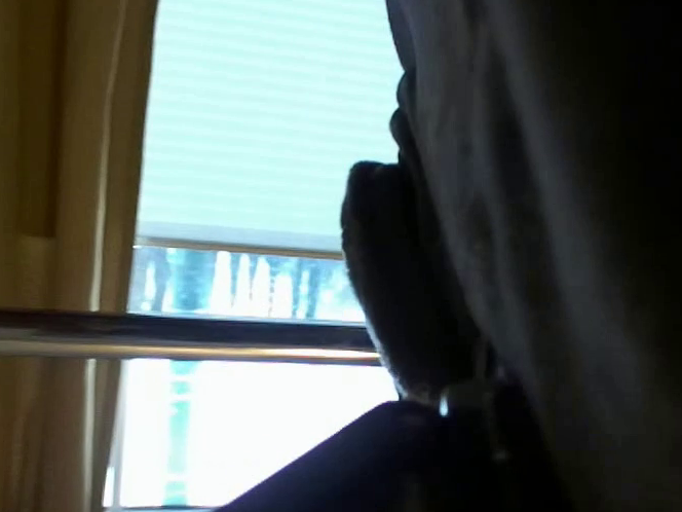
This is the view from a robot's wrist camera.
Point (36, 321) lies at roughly 376 mm from the camera.
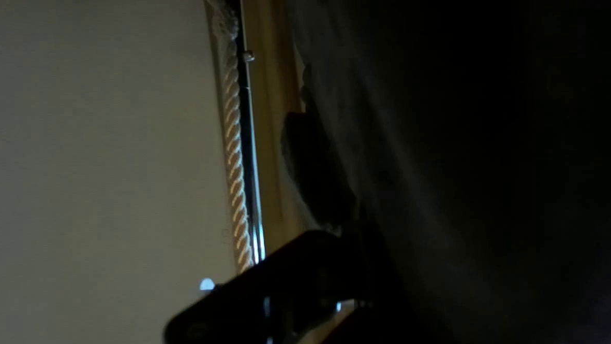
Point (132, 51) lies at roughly 1237 mm from the camera.
